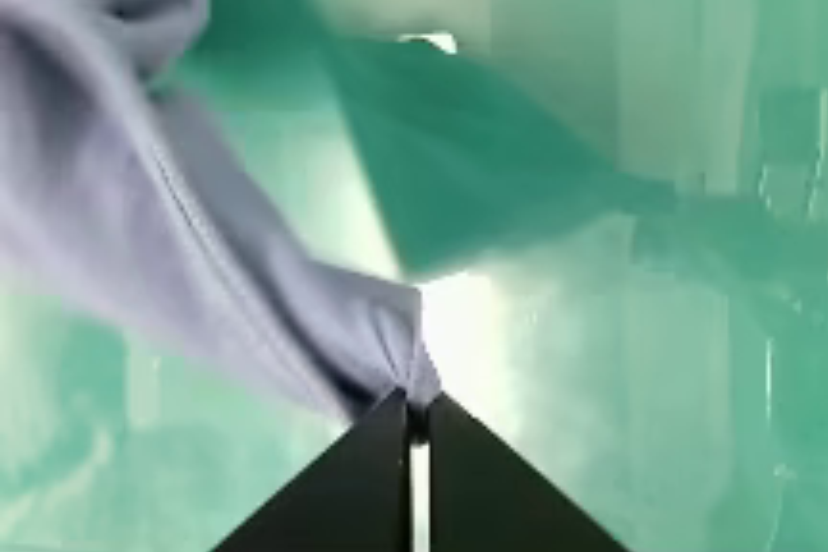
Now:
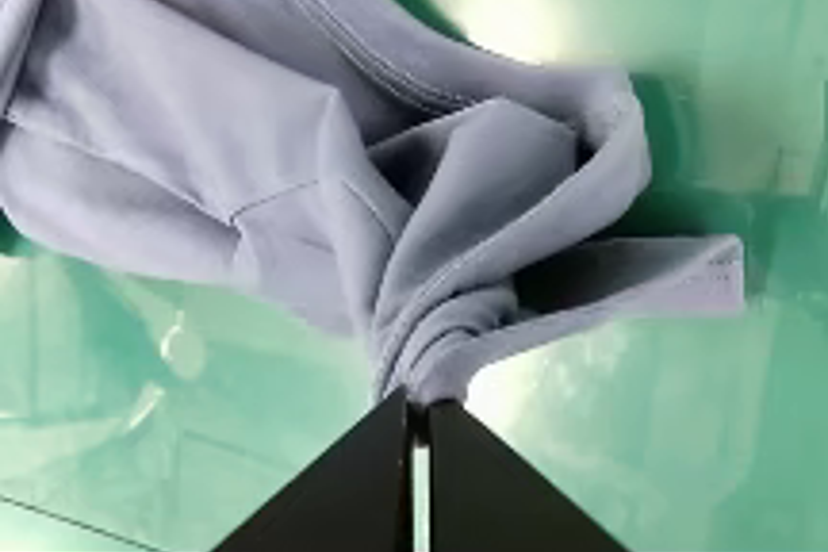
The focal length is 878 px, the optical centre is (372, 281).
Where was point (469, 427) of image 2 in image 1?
on the gripper
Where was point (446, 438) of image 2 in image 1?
on the gripper
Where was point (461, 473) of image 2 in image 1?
on the gripper
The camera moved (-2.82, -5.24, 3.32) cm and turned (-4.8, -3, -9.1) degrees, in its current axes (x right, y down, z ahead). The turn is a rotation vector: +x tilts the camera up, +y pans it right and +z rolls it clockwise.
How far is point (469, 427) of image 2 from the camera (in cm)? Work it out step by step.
In image 1: it moves with the camera, so can't triangulate
Depth ≈ 14.7 cm
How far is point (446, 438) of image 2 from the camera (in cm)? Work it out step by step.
In image 1: it moves with the camera, so can't triangulate
Depth ≈ 14.3 cm
